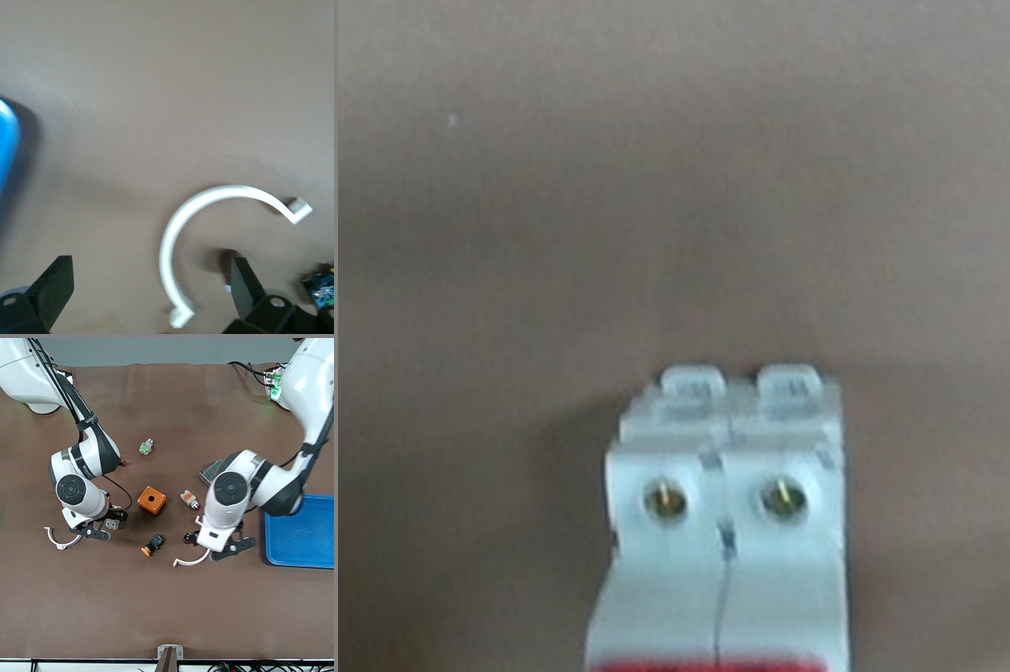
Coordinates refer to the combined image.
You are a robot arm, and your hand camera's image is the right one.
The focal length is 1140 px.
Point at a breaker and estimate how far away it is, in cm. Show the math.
Pixel: (721, 635)
Endpoints: (585, 641), (850, 641)
Apparent size = 850 − 585 = 265 px
True size ≈ 3.5 cm
Depth = focal length × true size ÷ apparent size = 1140 × 3.5 ÷ 265 = 15.1 cm
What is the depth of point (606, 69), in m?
0.19
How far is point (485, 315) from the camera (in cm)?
20.5
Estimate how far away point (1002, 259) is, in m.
0.20
